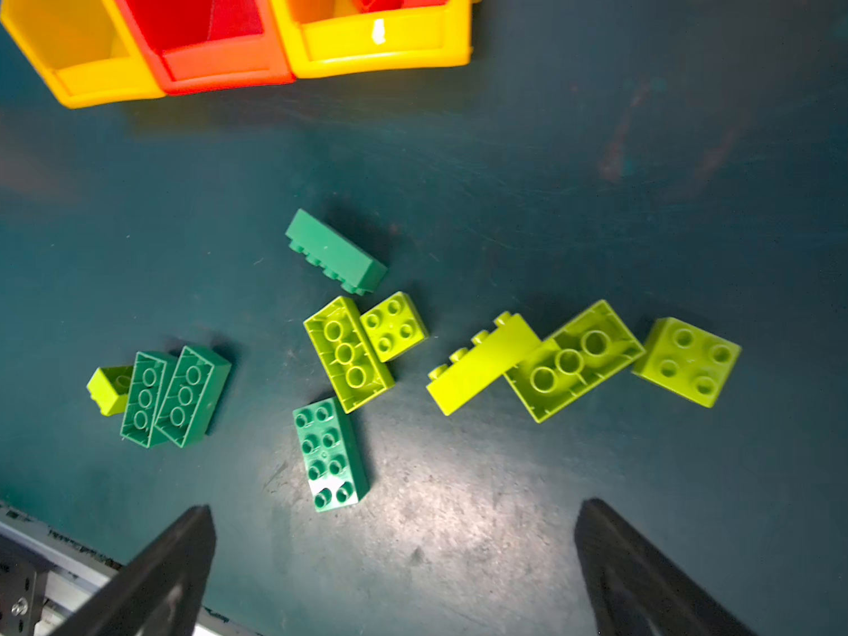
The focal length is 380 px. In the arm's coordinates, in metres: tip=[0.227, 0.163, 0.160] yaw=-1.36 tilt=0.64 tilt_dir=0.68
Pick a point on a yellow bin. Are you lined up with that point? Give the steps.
Yellow bin: pixel (338, 40)
Where the gripper would land if lowered vertically: (465, 435)
Gap right in the picture ≈ -0.068 m
Gap up in the picture ≈ 0.230 m
Picture right, in the arm's axes = (cos(yaw), sin(yaw)) = (cos(-1.36), sin(-1.36)) = (0.209, -0.978)
Picture up, in the arm's axes = (-sin(yaw), cos(yaw)) = (0.978, 0.209)
Move = gap right × picture right + gap up × picture up = -0.068 × (0.209, -0.978) + 0.230 × (0.978, 0.209) = (0.211, 0.115) m
Target = tip + move = (0.227, 0.163) + (0.211, 0.115) = (0.438, 0.278) m
Distance to move = √(0.211² + 0.115²) = 0.240 m
Lined up (within 0.02 m)? 0.240 ≥ 0.02, so no
